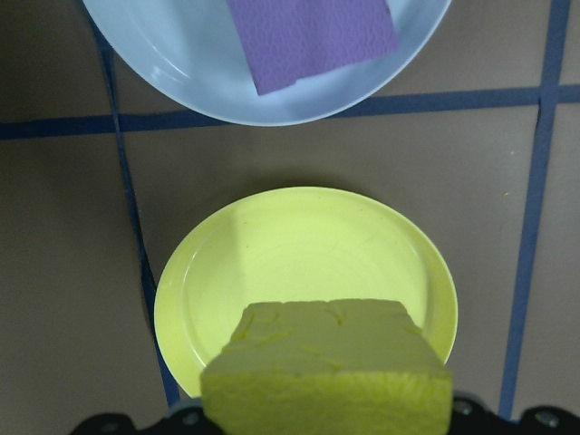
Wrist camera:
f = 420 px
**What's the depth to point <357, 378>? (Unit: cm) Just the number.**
10.3

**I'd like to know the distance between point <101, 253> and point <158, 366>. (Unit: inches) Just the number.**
4.0

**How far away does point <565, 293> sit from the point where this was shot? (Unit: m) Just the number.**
0.296

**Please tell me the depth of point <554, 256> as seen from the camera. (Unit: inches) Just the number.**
11.2

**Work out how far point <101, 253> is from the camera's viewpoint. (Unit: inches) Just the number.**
11.2

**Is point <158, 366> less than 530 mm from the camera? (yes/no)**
yes

